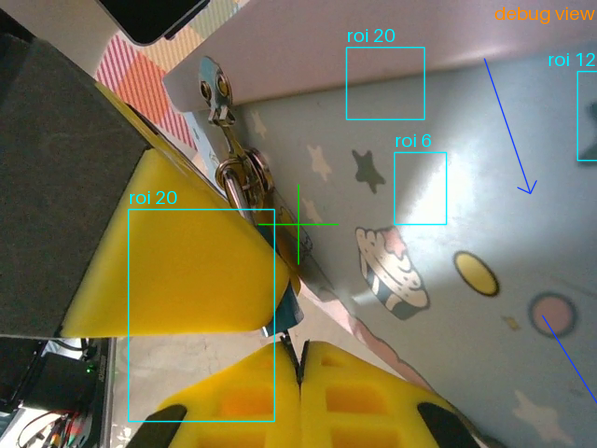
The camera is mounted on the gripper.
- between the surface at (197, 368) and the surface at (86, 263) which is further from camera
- Measured from the camera, the farther of the surface at (197, 368) and the surface at (86, 263) is the surface at (197, 368).
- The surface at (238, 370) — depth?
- The distance from the camera to the surface at (238, 370) is 76 mm.
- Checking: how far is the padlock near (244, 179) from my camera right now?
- The scene depth at the padlock near (244, 179) is 92 mm.
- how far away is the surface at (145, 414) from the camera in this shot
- The distance between the lens and the surface at (145, 414) is 318 mm.
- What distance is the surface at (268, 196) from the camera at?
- The depth of the surface at (268, 196) is 96 mm.
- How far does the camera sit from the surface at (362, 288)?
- From the lens, the surface at (362, 288) is about 74 mm away.
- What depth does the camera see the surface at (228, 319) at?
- The camera sees the surface at (228, 319) at a depth of 75 mm.
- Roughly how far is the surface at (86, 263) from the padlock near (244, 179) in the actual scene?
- The padlock near (244, 179) lies at a distance from the surface at (86, 263) of about 41 mm.
